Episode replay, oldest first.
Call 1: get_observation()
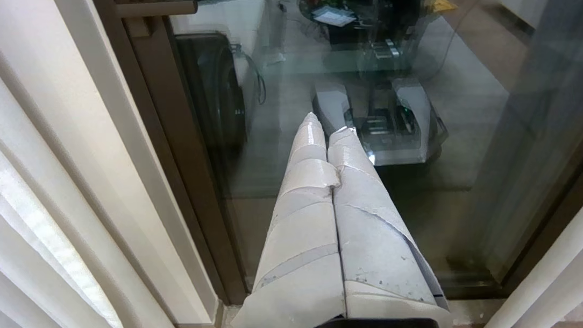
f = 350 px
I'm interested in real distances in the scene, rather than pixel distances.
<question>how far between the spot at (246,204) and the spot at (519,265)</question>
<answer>799 millimeters</answer>
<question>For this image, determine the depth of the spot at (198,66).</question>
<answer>582 millimeters</answer>
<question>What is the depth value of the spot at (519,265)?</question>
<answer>971 millimeters</answer>
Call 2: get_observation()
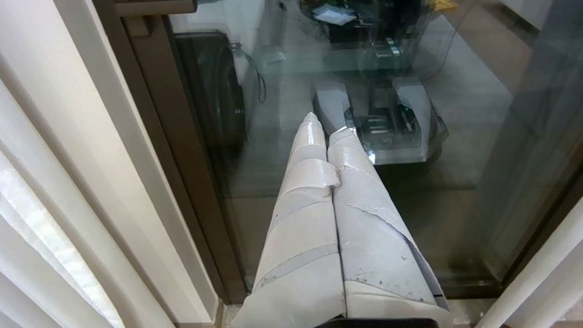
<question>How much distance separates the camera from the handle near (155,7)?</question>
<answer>450 millimeters</answer>
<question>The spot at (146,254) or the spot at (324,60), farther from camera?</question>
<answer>The spot at (146,254)</answer>
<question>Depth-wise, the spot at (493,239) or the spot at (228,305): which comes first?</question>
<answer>The spot at (493,239)</answer>
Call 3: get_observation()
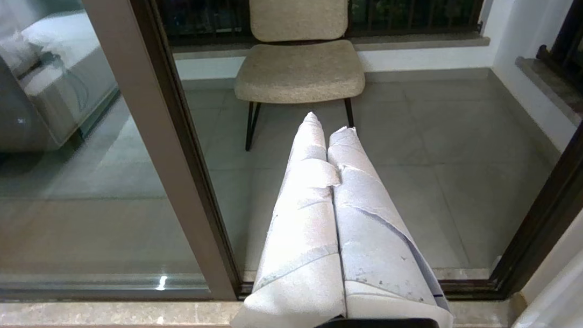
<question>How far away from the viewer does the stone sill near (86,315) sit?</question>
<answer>1082 millimeters</answer>
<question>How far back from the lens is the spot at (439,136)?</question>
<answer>1729 millimeters</answer>
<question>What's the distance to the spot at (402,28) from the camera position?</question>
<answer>2070 millimeters</answer>
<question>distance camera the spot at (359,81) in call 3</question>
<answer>1560 millimeters</answer>
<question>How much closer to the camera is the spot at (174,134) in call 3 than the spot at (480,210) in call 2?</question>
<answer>193 millimeters</answer>
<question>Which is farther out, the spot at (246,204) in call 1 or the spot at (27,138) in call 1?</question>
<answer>The spot at (246,204) in call 1</answer>
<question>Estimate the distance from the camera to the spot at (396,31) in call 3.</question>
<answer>2089 millimeters</answer>
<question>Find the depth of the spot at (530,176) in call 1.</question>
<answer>765 millimeters</answer>
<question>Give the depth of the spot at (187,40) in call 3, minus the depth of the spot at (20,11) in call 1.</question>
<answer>1837 millimeters</answer>
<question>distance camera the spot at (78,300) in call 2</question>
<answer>614 millimeters</answer>
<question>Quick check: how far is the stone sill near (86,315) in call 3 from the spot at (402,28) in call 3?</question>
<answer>2089 millimeters</answer>
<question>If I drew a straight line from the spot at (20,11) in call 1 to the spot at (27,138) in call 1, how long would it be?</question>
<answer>159 millimeters</answer>
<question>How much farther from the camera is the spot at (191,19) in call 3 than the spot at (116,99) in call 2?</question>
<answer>1622 millimeters</answer>
